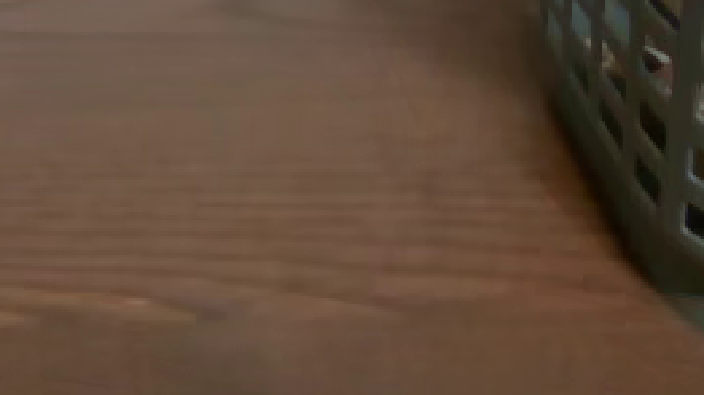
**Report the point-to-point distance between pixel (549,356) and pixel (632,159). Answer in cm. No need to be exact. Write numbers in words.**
Seven centimetres.

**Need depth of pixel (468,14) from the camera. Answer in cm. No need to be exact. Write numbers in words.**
Fifty-one centimetres.

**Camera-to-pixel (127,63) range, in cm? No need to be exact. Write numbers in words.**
Forty-seven centimetres.

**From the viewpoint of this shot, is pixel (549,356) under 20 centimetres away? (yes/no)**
No.

